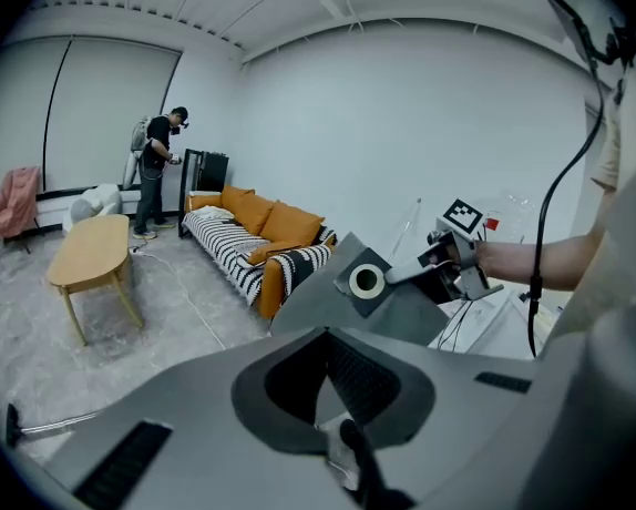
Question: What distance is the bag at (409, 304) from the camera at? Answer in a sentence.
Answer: I'd say 0.23 metres.

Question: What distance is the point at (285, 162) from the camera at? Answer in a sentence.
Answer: I'd say 1.59 metres.

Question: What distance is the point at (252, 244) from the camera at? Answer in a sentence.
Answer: I'd say 1.25 metres.

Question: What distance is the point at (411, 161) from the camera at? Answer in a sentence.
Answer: I'd say 0.96 metres.

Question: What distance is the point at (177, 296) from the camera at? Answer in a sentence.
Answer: I'd say 1.05 metres.

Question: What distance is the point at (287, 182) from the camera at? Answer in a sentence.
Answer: I'd say 1.62 metres.

